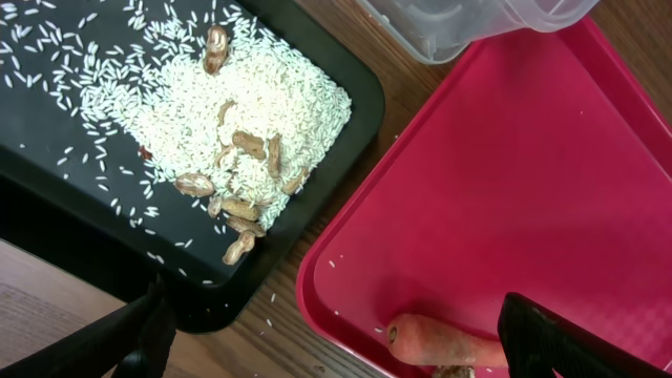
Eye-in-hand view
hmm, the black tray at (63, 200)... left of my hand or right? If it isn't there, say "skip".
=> left
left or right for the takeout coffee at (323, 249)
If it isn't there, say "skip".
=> skip
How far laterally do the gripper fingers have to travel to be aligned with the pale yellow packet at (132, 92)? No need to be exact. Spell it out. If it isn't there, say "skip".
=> skip
